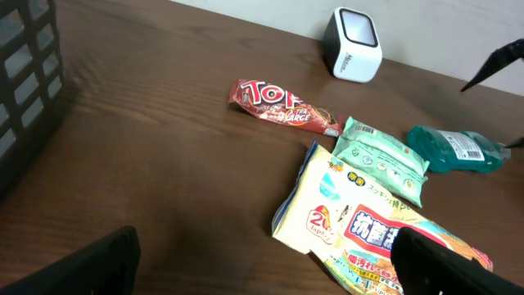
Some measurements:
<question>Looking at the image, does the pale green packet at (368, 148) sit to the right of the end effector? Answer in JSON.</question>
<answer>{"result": true}</answer>
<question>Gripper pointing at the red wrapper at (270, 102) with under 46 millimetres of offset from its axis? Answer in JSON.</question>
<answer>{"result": true}</answer>
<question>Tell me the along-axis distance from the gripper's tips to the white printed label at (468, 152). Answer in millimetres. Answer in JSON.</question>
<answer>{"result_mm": 267}</answer>
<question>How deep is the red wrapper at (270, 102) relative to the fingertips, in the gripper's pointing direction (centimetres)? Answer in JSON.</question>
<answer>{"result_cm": 25.3}</answer>
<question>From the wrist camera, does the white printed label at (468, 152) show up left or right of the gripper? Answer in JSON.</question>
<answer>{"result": "right"}</answer>
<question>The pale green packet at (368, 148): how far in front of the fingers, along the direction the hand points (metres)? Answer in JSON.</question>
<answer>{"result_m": 0.223}</answer>
